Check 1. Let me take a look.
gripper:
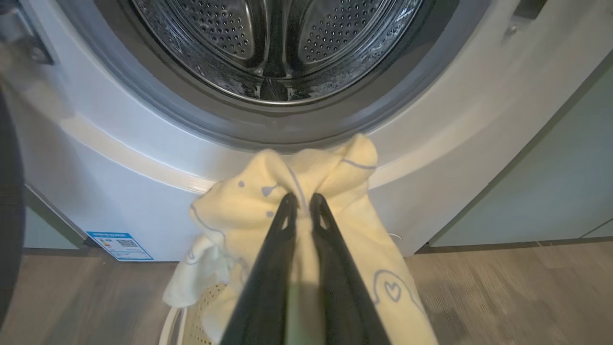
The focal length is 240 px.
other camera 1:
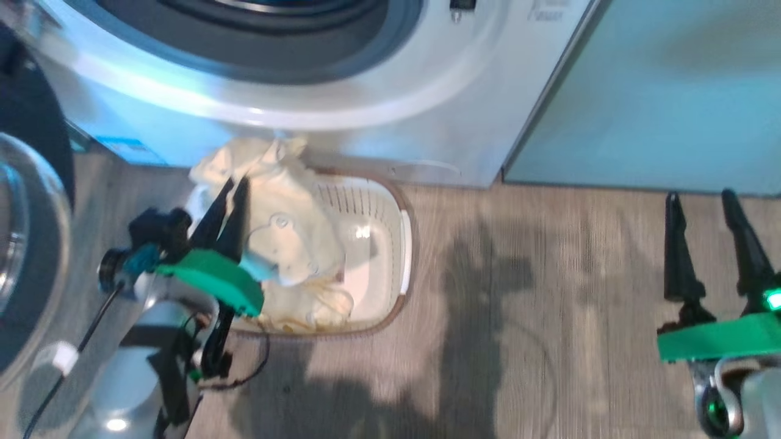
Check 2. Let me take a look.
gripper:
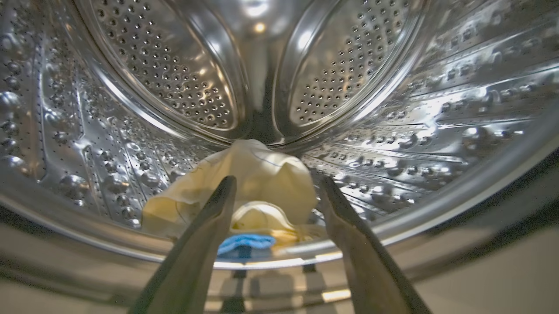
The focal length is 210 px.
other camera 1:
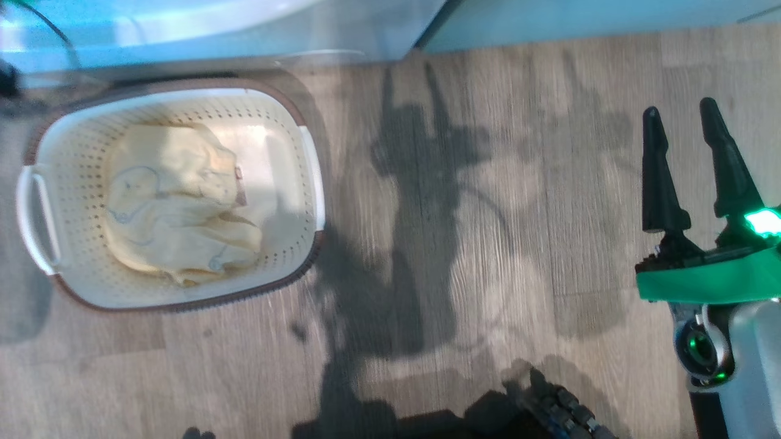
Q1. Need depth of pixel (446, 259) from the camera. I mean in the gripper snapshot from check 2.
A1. 12.7 cm.

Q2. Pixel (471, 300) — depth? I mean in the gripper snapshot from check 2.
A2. 10.8 cm.

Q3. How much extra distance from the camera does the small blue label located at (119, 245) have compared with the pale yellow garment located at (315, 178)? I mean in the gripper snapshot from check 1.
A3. 29.3 cm.

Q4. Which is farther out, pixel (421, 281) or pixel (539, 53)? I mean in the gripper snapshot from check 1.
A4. Pixel (421, 281).

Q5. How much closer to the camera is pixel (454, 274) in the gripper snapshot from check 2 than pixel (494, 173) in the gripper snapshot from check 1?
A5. 18.9 cm.

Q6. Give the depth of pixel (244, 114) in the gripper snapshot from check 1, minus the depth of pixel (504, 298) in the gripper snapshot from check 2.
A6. 17.4 cm.

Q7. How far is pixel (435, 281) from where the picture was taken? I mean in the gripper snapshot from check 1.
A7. 50.8 cm.

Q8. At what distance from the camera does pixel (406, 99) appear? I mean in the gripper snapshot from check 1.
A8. 24.0 cm.

